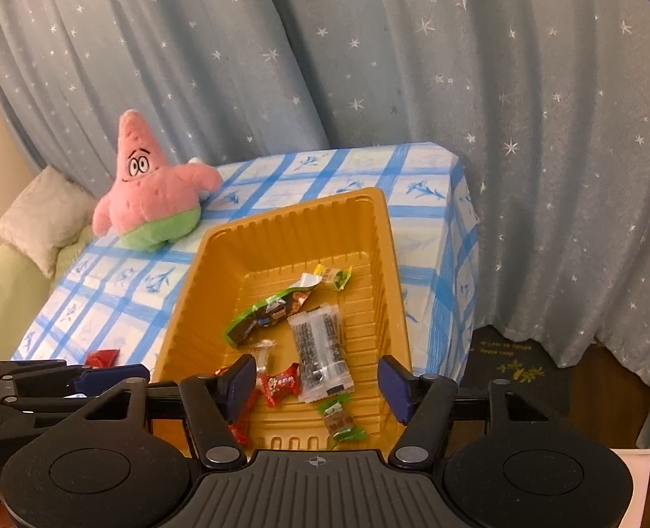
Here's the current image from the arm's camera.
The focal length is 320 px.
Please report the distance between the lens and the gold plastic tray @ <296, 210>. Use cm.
35.2 cm
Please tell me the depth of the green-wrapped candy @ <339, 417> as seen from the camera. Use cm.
22.5 cm
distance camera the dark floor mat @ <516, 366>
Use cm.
90.1 cm
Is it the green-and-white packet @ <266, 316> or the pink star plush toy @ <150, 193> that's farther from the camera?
the pink star plush toy
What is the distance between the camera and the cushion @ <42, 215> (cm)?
98.5 cm
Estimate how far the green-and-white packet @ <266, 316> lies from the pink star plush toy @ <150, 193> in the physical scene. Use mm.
306 mm
